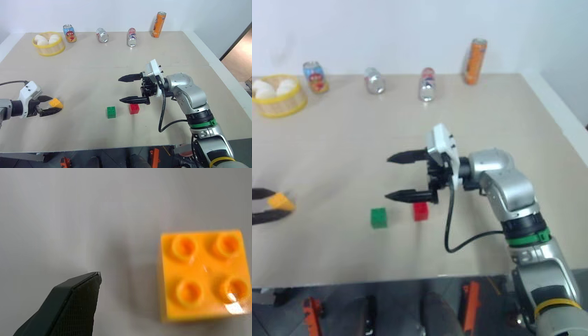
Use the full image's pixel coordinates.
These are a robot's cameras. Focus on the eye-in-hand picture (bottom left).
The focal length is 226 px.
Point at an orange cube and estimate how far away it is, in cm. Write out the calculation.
Position in the image: (204, 274)
Edge pixels: (201, 231), (207, 319)
Span in the image = sqrt((207 - 201)^2 + (319 - 231)^2) = 88 px
Physical span ≈ 3.6 cm
Distance from the camera = focal length * physical span / span in the image = 226 * 3.6 / 88 = 9.2 cm
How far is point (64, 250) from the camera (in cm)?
11.3
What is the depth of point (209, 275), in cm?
9.0
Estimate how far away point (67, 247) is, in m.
0.114
